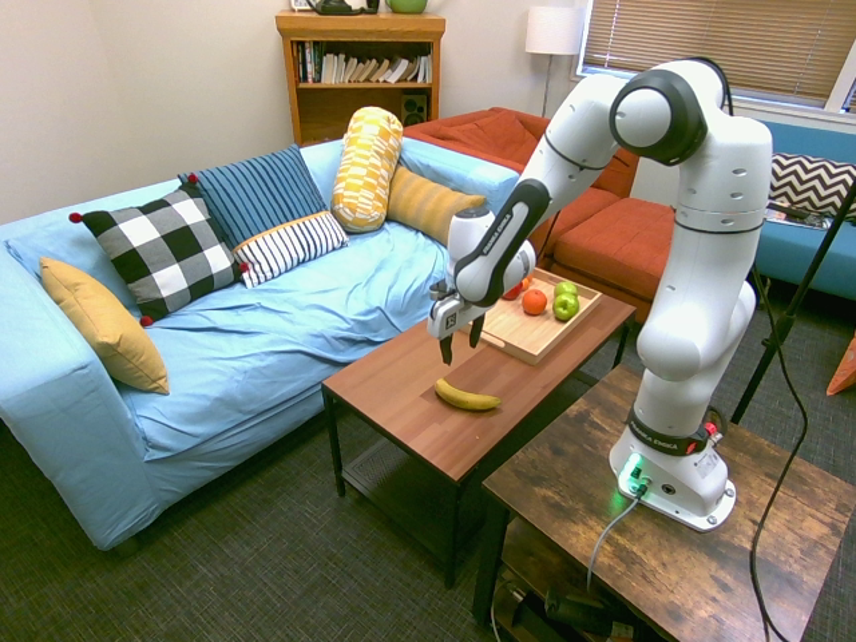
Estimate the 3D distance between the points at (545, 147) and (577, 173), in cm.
6.3
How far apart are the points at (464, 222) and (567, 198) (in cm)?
22.0
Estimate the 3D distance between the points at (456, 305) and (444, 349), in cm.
12.5
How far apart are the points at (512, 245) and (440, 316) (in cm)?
25.5
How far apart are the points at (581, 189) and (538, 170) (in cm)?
7.7
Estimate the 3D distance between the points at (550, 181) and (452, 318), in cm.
37.8
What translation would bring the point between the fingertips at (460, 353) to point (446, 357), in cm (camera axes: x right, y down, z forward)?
-3.5, 0.7, -3.7
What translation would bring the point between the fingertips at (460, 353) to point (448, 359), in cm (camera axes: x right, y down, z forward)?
-2.9, 0.9, -4.2
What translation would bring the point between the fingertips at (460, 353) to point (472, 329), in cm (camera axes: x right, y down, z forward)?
2.8, -5.5, -0.1
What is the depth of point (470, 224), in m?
0.997
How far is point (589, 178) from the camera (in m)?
0.823
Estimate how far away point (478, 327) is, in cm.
120.4
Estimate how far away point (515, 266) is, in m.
0.964
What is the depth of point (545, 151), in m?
0.816
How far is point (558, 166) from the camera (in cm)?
80.8
